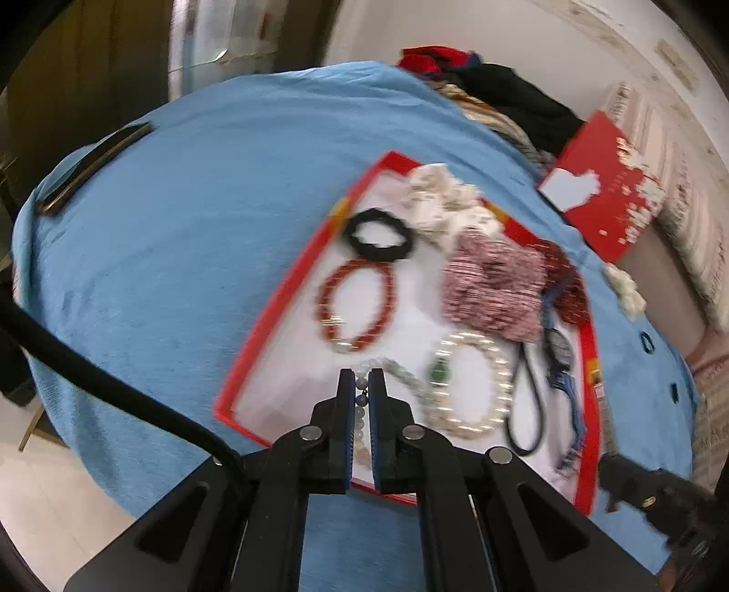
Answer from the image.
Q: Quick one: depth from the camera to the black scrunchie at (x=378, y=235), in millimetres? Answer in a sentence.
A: The camera is separated from the black scrunchie at (x=378, y=235) by 205 mm.
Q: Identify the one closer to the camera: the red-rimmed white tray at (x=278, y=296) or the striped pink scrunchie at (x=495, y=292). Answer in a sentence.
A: Between the red-rimmed white tray at (x=278, y=296) and the striped pink scrunchie at (x=495, y=292), the lens is nearest to the red-rimmed white tray.
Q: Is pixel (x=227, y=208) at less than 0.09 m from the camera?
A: no
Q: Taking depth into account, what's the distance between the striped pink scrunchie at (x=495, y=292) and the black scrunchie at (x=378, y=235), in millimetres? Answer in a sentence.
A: The 3D distance between the striped pink scrunchie at (x=495, y=292) and the black scrunchie at (x=378, y=235) comes to 94 mm.
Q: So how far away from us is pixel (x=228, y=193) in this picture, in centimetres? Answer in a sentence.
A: Pixel (x=228, y=193) appears at a camera distance of 19 cm.
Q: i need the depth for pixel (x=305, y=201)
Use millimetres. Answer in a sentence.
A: Pixel (x=305, y=201) sits 207 mm from the camera.
